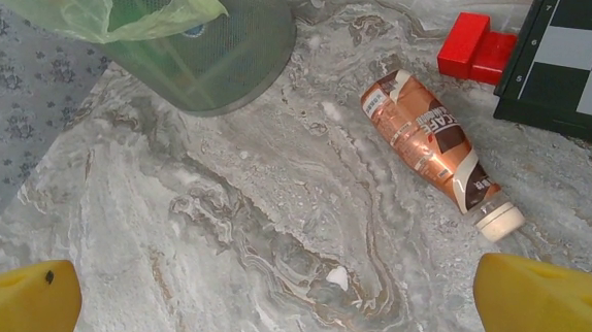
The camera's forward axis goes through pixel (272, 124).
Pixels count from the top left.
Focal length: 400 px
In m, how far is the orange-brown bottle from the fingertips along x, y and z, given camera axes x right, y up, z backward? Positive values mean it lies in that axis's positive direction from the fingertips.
(0.123, 0.032, -0.246)
